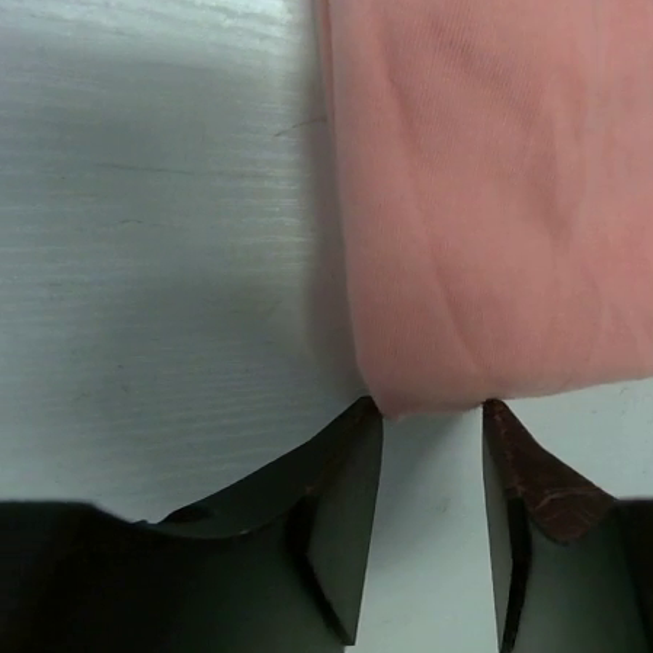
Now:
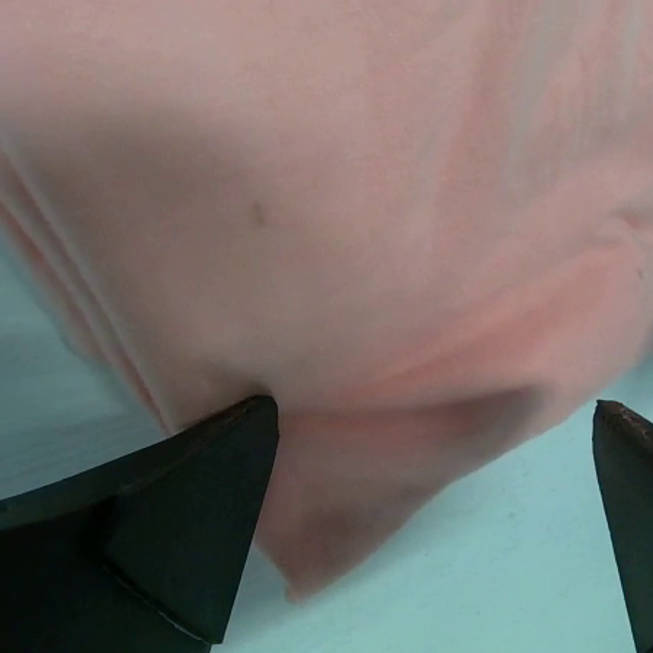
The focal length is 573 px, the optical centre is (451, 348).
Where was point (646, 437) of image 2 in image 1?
on the gripper
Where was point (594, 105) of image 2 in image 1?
out of view
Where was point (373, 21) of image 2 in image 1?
out of view
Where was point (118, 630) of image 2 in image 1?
on the gripper
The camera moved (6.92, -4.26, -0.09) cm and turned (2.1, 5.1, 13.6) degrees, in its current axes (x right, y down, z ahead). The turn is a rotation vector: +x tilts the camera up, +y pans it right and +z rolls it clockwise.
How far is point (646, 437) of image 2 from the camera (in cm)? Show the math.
Match in image 1: it moves with the camera, so can't triangulate
Estimated depth: about 11.3 cm
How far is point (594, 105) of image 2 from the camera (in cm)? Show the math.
Match in image 1: out of view, so can't triangulate
Estimated depth: about 18.8 cm
